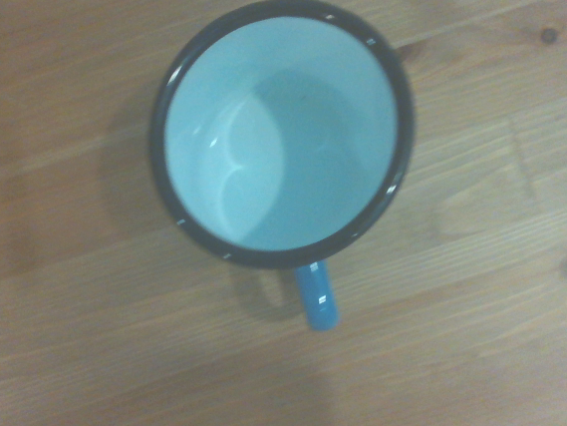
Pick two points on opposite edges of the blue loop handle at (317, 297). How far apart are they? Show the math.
Actual size: about 1.4 cm
Opposite edges: (302, 301), (333, 293)
Apparent size = sqrt((333 - 302)^2 + (301 - 293)^2) = 32 px
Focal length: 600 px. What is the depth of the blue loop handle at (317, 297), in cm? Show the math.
Distance from the camera = focal length * actual size / apparent size = 600 * 1.4 / 32 = 26.2 cm
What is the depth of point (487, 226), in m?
0.279
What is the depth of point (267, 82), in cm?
27.0
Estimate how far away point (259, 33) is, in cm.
22.4
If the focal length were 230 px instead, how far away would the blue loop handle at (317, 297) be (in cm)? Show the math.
Distance from the camera = focal length * actual size / apparent size = 230 * 1.4 / 32 = 10.1 cm
